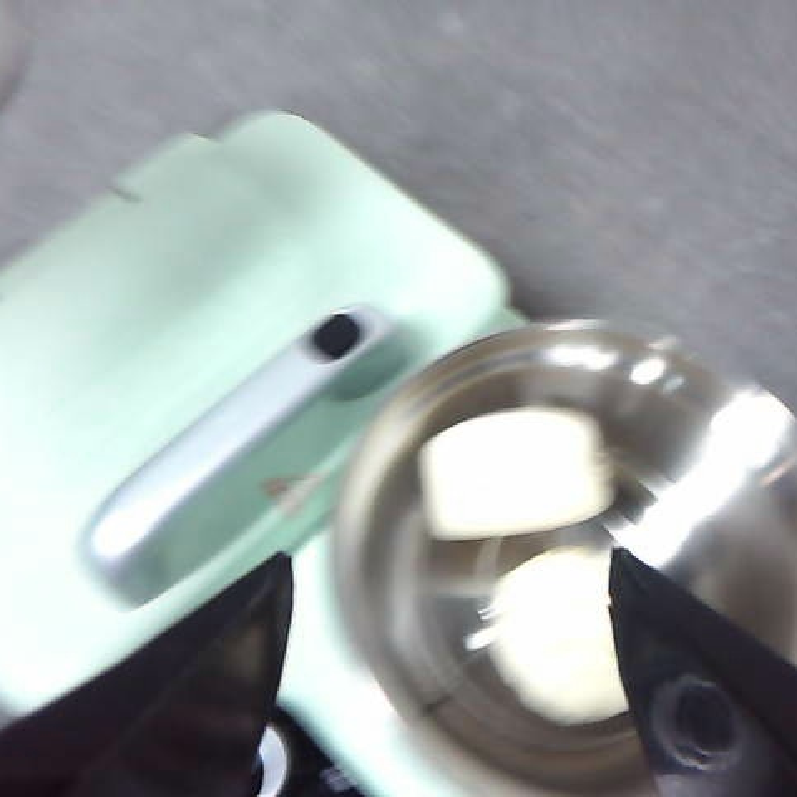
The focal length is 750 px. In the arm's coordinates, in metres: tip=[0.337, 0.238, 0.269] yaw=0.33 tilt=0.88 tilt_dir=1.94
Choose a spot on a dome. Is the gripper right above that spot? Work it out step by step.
Dome: pixel (553, 631)
Spot straight below the gripper: (465, 685)
Gap right in the image ≈ 0.027 m
Gap up in the image ≈ 0.015 m
Image right, in the arm's axes = (cos(yaw), sin(yaw)) = (cos(0.33), sin(0.33)) = (0.946, 0.324)
Image up, in the arm's axes = (-sin(yaw), cos(yaw)) = (-0.324, 0.946)
Move = gap right × image right + gap up × image up = 0.027 × (0.946, 0.324) + 0.015 × (-0.324, 0.946) = (0.021, 0.023) m
Target = tip + move = (0.337, 0.238) + (0.021, 0.023) = (0.358, 0.261) m
Distance to move = √(0.021² + 0.023²) = 0.031 m
Lined up (within 0.02 m)? 0.031 ≥ 0.02, so no
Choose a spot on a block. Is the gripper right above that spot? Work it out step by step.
Block: pixel (512, 470)
Spot straight below the gripper: (465, 685)
Gap right in the image ≈ 0.016 m
Gap up in the image ≈ 0.064 m
Image right, in the arm's axes = (cos(yaw), sin(yaw)) = (cos(0.33), sin(0.33)) = (0.946, 0.324)
Image up, in the arm's axes = (-sin(yaw), cos(yaw)) = (-0.324, 0.946)
Move = gap right × image right + gap up × image up = 0.016 × (0.946, 0.324) + 0.064 × (-0.324, 0.946) = (-0.006, 0.066) m
Target = tip + move = (0.337, 0.238) + (-0.006, 0.066) = (0.331, 0.304) m
Distance to move = √((-0.006)² + 0.066²) = 0.066 m
Lined up (within 0.02 m)? 0.066 ≥ 0.02, so no
